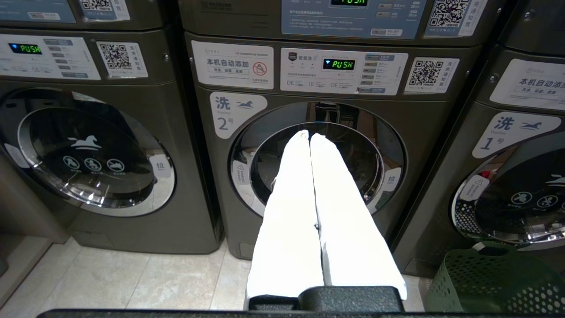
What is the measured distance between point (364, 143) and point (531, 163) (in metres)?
0.454

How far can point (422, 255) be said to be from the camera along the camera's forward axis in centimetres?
114.7

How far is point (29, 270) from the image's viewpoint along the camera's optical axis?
4.123 ft

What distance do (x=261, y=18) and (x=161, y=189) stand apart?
26.65 inches

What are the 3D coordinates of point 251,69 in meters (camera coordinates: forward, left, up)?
(0.676, 0.071, 0.215)

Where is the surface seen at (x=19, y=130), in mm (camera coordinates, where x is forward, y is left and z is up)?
(886, 807, 96)

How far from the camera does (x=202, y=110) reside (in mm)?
786

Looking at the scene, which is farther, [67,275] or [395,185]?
[67,275]

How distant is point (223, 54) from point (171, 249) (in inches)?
37.81

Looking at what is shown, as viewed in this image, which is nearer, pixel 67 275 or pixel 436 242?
pixel 436 242

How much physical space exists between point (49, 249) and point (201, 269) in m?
0.730

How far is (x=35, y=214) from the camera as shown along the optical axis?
1.211 meters

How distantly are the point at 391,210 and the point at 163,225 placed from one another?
0.881m

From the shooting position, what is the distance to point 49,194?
3.568 feet

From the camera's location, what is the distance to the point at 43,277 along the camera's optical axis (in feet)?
4.089

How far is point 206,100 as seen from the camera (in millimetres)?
754

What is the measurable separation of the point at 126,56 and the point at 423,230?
1079 millimetres

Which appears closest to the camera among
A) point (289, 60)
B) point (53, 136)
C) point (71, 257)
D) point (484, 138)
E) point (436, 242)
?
point (289, 60)

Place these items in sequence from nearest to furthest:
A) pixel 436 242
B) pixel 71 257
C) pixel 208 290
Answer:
pixel 436 242
pixel 208 290
pixel 71 257

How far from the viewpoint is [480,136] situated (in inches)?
29.53

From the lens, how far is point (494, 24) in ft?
1.984

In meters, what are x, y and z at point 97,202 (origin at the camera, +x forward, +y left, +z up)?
(1.070, 0.684, -0.152)
